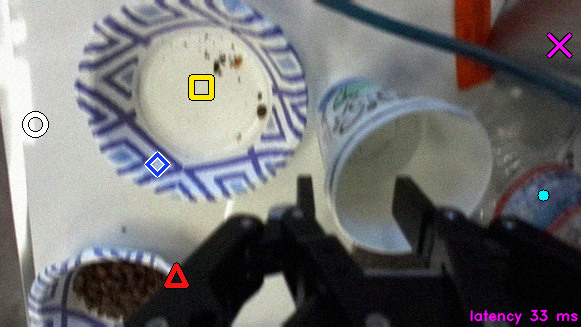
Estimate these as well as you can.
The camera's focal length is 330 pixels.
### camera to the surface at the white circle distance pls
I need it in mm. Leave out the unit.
255

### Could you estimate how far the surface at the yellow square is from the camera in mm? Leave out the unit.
256

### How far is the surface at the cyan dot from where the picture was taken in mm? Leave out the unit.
196

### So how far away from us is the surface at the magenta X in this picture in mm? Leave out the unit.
218

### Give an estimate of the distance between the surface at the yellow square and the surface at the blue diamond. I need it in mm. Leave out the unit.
68

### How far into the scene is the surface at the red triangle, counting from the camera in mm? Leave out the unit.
92

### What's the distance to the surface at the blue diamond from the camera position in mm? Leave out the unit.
255

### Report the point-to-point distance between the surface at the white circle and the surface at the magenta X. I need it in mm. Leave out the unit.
375

